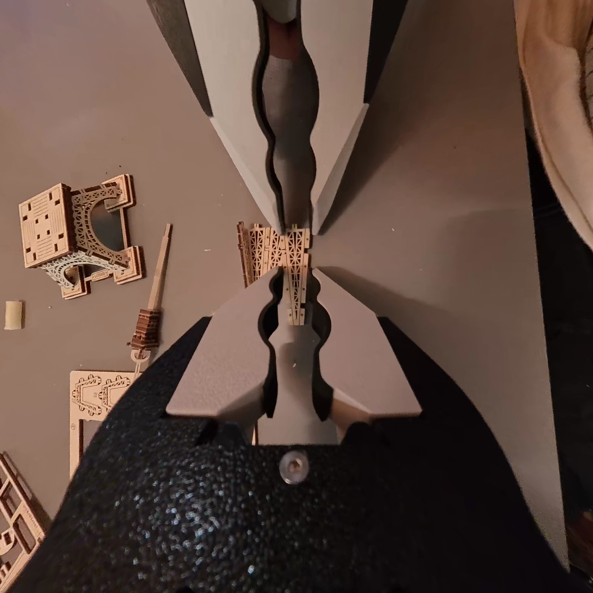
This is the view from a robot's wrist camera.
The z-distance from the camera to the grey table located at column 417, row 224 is 13.9cm.
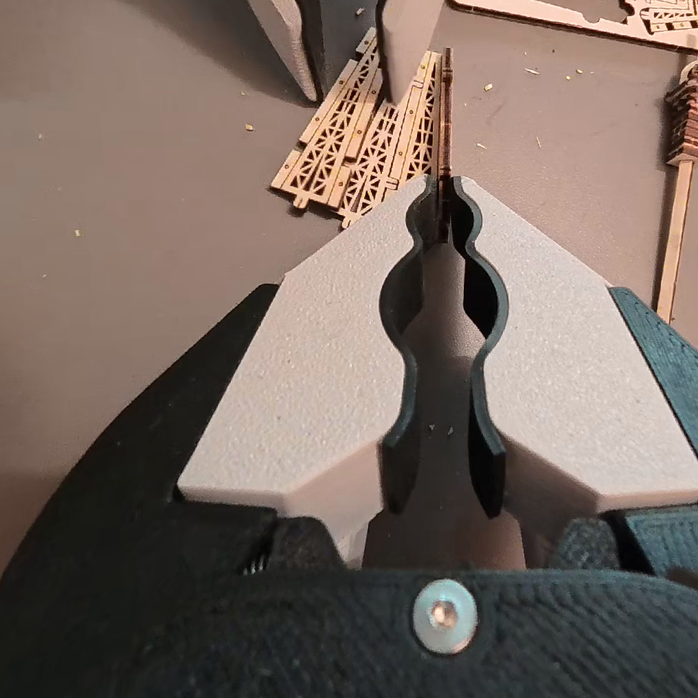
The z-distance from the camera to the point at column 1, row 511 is 14.0cm.
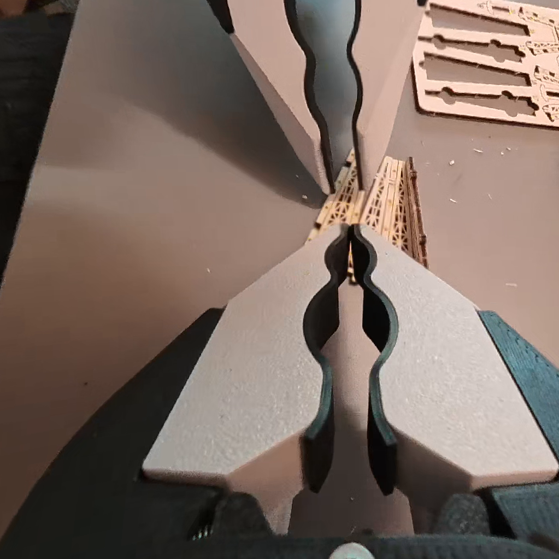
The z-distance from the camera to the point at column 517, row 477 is 6.0cm.
